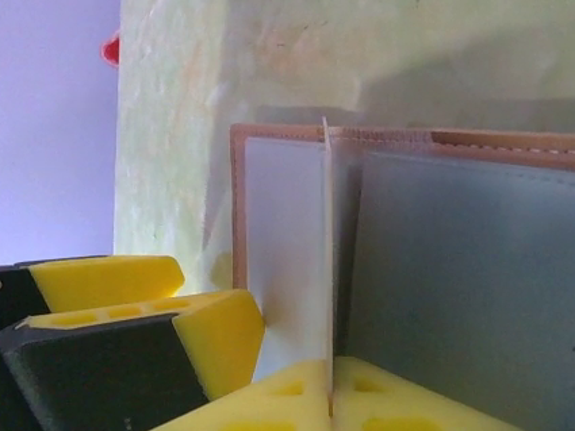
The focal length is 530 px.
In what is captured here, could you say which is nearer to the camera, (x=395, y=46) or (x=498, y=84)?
(x=498, y=84)

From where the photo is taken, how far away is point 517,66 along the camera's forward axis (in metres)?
0.084

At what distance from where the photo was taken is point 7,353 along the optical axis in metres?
0.119

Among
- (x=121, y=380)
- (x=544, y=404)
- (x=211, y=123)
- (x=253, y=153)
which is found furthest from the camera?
(x=211, y=123)

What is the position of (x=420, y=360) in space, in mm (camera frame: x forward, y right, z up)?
(100, 25, -27)

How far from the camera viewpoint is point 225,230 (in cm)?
21.9

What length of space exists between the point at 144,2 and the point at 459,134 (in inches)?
13.58

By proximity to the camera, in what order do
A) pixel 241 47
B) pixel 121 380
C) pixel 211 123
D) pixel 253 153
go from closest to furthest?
pixel 121 380
pixel 253 153
pixel 241 47
pixel 211 123

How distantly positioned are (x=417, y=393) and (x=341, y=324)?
0.155 ft

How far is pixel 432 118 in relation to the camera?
103 mm

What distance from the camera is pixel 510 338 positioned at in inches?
3.19

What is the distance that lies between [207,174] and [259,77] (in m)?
0.069

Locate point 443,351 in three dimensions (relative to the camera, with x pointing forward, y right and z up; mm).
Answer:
(95, 28, -24)

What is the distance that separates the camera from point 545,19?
0.078 m

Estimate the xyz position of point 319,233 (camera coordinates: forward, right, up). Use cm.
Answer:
(12.8, 0.8, -0.4)

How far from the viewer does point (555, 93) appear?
78 mm

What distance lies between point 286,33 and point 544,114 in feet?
0.334

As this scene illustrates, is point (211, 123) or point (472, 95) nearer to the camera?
point (472, 95)

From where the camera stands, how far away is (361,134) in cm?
11.4

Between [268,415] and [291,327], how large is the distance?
7.4 cm

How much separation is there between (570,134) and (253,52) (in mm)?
135

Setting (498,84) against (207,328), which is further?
(207,328)

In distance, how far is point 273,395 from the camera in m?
0.080
